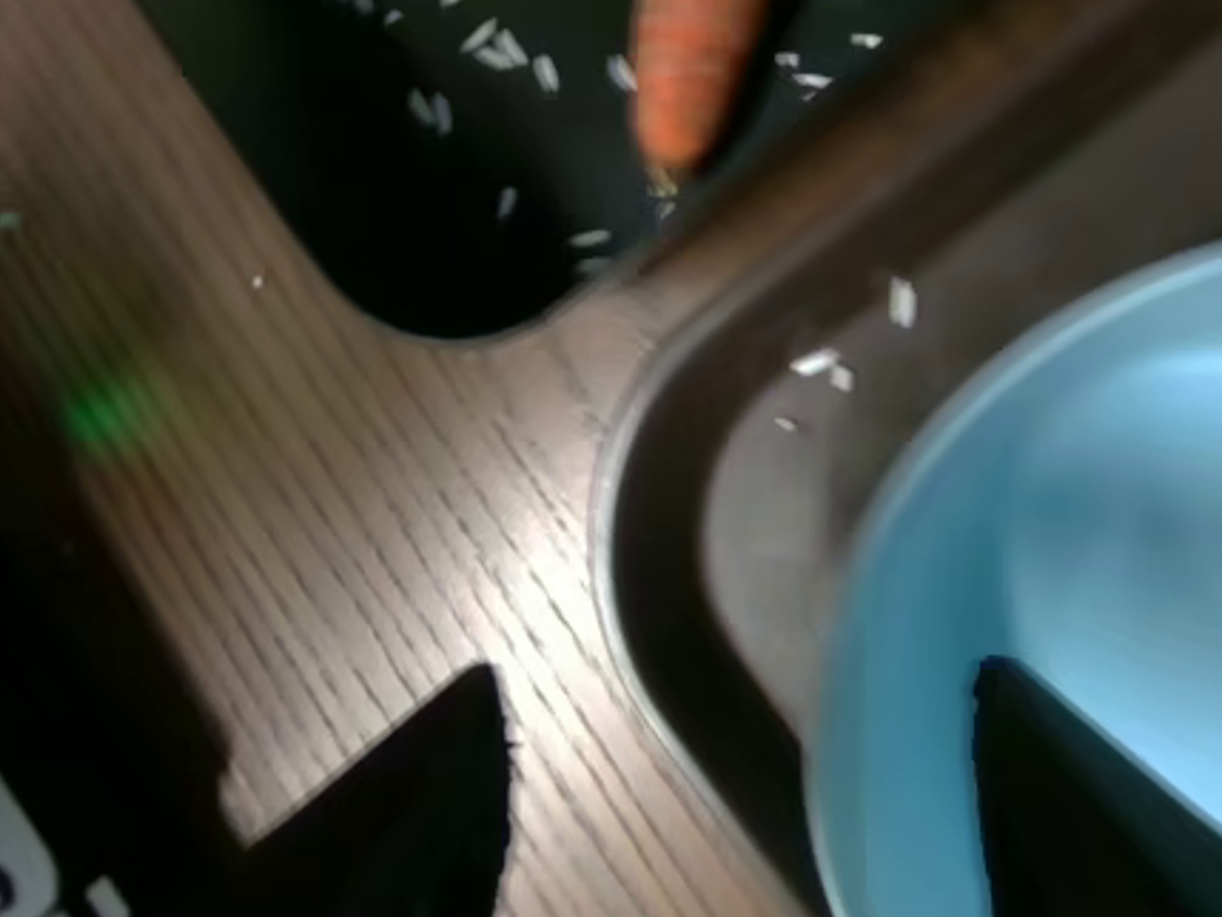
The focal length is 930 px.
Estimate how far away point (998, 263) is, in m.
0.144
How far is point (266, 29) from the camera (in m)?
0.158
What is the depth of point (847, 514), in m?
0.152
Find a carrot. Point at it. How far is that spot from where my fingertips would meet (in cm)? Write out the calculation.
Where the fingertips would meet: pixel (718, 742), depth ~ 9.5 cm
Carrot: pixel (693, 27), depth ~ 13.7 cm
Forward = object depth - fingertip depth = 13.7 - 9.5 = 4.2 cm
Right of the fingertips ~ -0.4 cm
Down from the fingertips ~ -9.1 cm
Distance = sqrt(forward**2 + right**2 + down**2) = sqrt(4.2**2 + (-0.4)**2 + (-9.1)**2) = 10.0 cm
